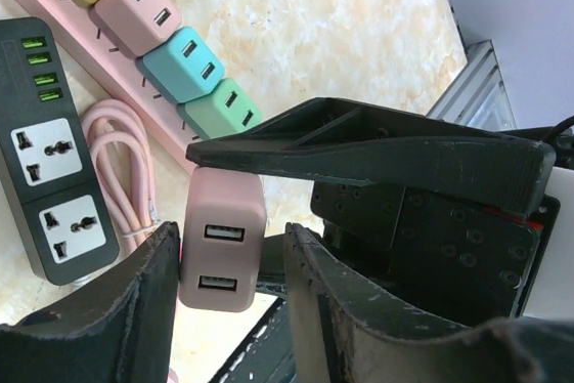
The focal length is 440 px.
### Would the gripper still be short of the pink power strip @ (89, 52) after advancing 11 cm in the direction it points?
Yes

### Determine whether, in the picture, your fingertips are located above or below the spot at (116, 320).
Above

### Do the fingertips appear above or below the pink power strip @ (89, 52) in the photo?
Below

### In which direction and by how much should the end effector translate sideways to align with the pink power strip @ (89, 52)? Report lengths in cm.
9.1 cm left

